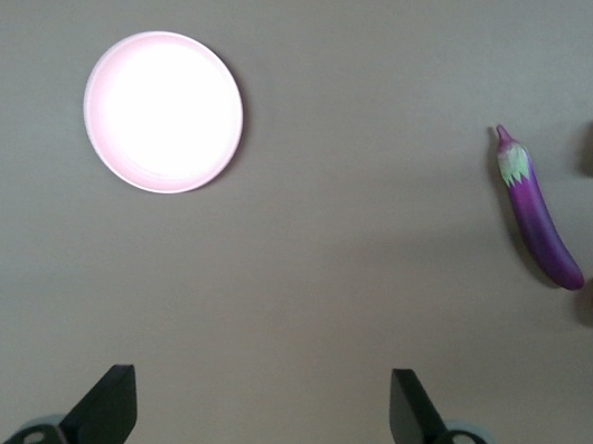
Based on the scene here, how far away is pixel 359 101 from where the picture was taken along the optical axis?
0.57 m

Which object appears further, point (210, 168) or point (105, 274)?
point (105, 274)

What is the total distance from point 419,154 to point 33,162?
0.52 m

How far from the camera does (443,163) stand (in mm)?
584

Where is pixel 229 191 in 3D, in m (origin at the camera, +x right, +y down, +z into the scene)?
(-0.090, -0.041, 0.586)

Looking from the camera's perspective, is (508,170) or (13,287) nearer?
(508,170)

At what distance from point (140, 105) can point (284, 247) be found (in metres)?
0.27

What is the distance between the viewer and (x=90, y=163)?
0.58m

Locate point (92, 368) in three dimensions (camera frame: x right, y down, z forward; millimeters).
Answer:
(-301, 216, 628)

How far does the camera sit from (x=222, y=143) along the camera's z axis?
1.846ft

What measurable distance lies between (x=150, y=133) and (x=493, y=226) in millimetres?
480

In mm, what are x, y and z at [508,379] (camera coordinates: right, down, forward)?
(312, 232, 634)

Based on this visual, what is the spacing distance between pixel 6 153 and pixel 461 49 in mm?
617

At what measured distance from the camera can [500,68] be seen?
0.56 m

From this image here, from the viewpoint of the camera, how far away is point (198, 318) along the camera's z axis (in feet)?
2.02

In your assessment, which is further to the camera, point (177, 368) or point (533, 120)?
point (177, 368)

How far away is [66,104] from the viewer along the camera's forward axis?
56.6cm

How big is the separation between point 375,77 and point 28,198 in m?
0.49

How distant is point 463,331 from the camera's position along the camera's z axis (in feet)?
2.04

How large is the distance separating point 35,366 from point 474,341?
0.65 meters

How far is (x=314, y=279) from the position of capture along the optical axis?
607 mm
